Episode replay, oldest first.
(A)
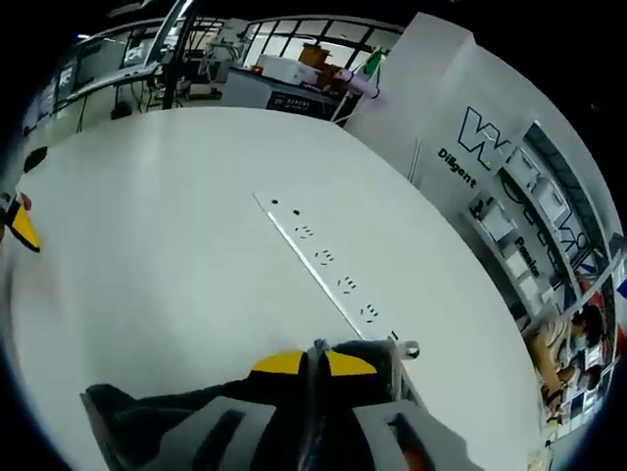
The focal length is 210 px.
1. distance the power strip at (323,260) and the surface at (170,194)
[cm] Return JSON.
{"answer_cm": 20.6}
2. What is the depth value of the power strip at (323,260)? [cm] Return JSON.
{"answer_cm": 23.7}
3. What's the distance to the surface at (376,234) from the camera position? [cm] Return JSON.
{"answer_cm": 32.2}
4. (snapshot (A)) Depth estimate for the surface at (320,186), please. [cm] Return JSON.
{"answer_cm": 34.3}
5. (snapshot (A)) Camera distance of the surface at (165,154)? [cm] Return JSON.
{"answer_cm": 23.9}
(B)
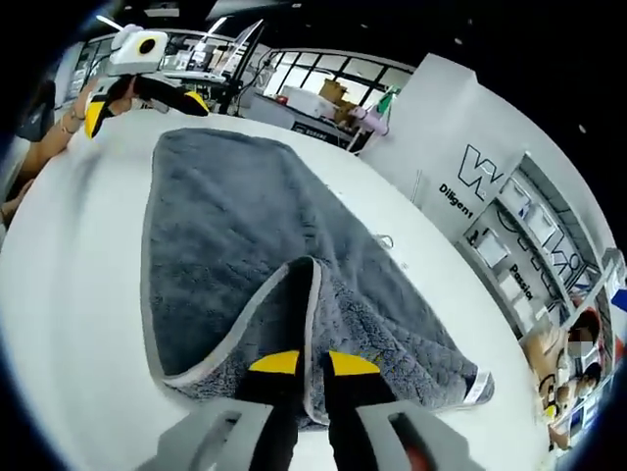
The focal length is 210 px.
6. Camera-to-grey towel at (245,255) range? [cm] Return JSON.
{"answer_cm": 17.8}
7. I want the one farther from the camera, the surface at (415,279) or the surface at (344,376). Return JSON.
{"answer": "surface at (415,279)"}
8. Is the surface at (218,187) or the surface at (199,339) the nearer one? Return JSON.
{"answer": "surface at (199,339)"}
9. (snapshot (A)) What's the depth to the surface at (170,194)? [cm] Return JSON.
{"answer_cm": 20.0}
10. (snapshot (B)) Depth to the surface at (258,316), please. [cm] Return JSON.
{"answer_cm": 13.8}
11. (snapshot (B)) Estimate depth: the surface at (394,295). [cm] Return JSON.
{"answer_cm": 24.8}
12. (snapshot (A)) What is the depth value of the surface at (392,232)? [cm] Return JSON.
{"answer_cm": 35.0}
